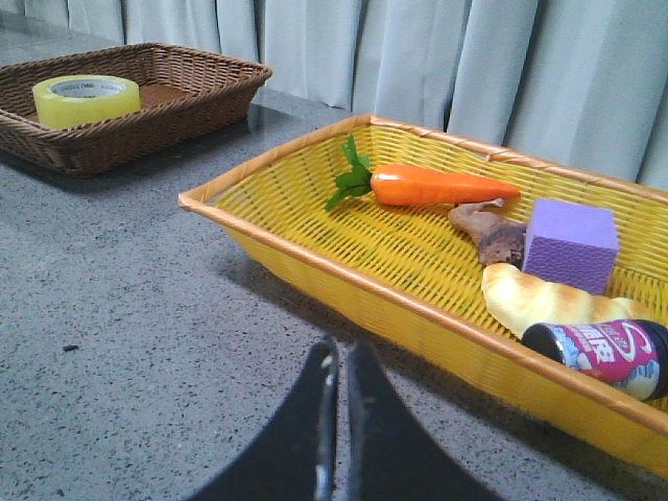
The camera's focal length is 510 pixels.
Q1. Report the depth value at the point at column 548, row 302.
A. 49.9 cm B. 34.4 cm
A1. B

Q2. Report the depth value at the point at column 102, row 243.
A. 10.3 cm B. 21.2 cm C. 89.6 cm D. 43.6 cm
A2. D

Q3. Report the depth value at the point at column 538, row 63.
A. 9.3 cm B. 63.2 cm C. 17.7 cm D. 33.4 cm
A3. B

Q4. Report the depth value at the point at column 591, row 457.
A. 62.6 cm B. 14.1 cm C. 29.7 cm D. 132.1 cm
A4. C

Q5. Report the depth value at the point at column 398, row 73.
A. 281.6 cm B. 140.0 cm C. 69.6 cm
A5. C

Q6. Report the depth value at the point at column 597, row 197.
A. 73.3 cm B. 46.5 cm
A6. B

